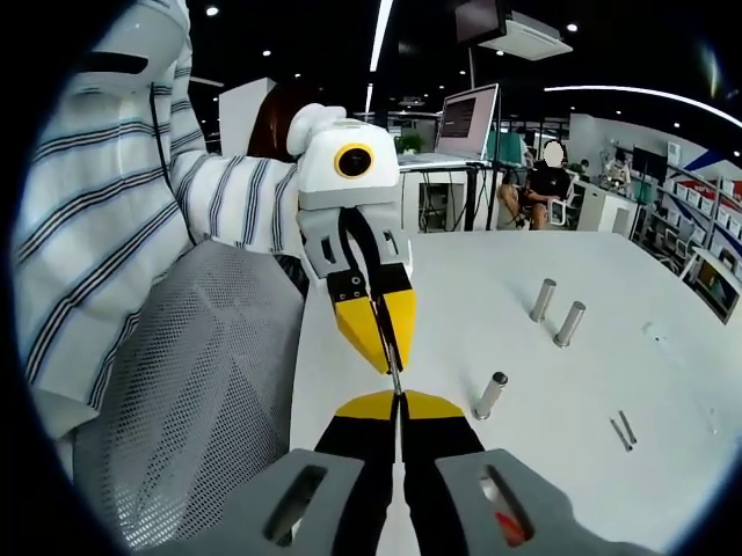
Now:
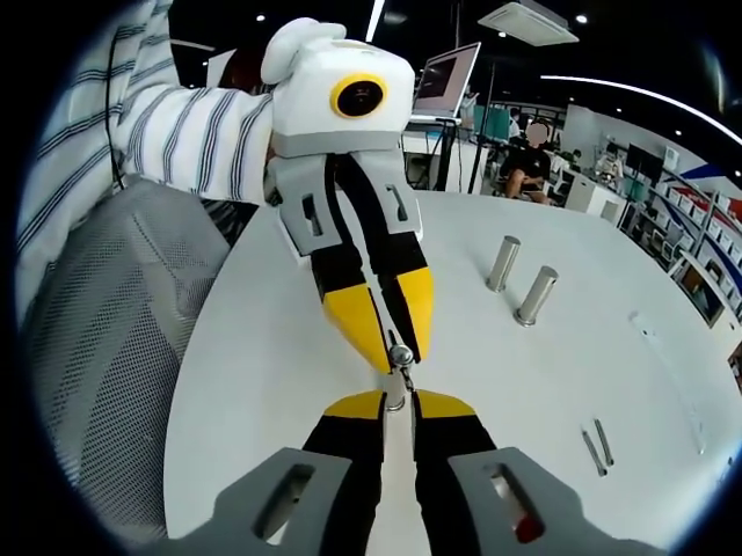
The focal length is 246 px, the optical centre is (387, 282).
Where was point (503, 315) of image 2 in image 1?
[544, 340]
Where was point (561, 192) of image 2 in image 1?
[574, 205]
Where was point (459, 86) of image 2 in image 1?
[483, 127]
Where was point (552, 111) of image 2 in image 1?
[555, 122]
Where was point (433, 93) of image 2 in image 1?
[456, 133]
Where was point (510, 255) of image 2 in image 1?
[549, 294]
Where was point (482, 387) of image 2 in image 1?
[539, 395]
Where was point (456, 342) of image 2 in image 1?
[516, 365]
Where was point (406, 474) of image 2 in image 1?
hidden
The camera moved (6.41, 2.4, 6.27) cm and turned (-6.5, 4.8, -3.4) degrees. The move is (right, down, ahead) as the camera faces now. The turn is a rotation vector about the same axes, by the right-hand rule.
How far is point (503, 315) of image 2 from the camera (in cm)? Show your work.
In image 1: (544, 340)
Lens distortion: too large to triangulate
Depth by eye: about 23.5 cm
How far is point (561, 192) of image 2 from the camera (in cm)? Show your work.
In image 1: (574, 205)
Lens distortion: too large to triangulate
Depth by eye: about 269.7 cm
